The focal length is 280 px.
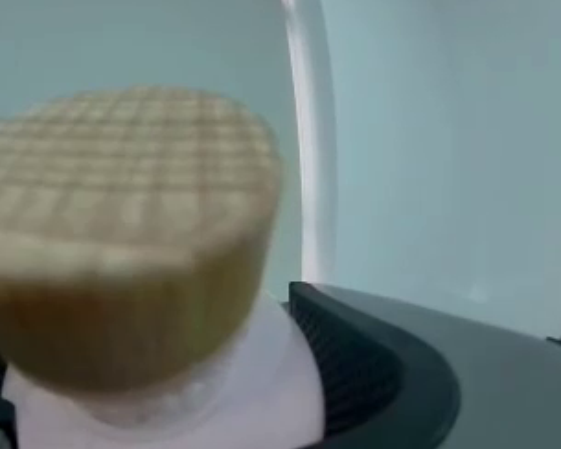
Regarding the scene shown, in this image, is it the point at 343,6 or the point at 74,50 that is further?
the point at 343,6

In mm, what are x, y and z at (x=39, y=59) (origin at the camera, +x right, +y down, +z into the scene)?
(-711, -490, 522)

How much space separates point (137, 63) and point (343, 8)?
2.683 ft

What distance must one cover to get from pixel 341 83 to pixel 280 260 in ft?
2.23

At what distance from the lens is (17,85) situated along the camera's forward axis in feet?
1.66

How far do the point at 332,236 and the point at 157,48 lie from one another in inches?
35.45

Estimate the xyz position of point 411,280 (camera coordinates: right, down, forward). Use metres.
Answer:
(0.628, 0.278, 1.426)

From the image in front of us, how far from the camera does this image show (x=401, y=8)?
1146 mm

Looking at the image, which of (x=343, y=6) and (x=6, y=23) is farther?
(x=343, y=6)

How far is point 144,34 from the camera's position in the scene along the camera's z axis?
688 mm

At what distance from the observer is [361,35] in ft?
3.23

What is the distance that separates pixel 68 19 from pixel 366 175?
1.20m

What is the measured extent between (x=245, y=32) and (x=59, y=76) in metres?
0.70

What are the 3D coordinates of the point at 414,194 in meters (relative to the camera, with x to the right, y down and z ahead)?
(0.606, -0.113, 1.306)

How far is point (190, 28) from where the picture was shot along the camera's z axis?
768 millimetres

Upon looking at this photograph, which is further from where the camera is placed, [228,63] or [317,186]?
[317,186]

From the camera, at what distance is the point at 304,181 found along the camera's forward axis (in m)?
1.11

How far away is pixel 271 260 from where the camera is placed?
109.5cm

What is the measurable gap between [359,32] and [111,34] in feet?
3.10

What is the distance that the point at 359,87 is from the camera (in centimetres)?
100.5

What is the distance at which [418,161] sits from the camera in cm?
129.1
